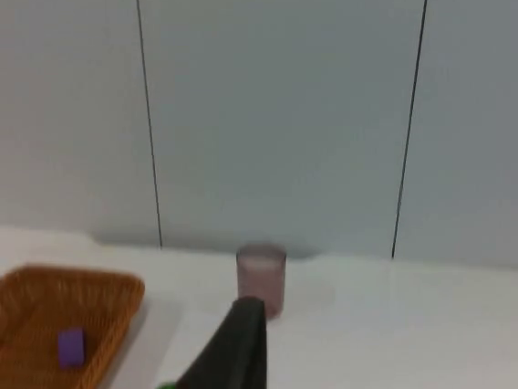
**Question:** So how long's the block? Roughly is fine. Don't use digits.
**Answer:** four centimetres

**Question:** Give me the depth of the translucent pinkish cup. Roughly is fine. Don't use digits.
**Answer:** seventy-nine centimetres

**Question:** The block — depth? Roughly is fine. Don't use digits.
**Answer:** sixty-seven centimetres

**Question:** How far is the basket @ (46, 299) to the block @ (71, 342)? Roughly is fine. Don't use digits.
**Answer:** thirteen centimetres

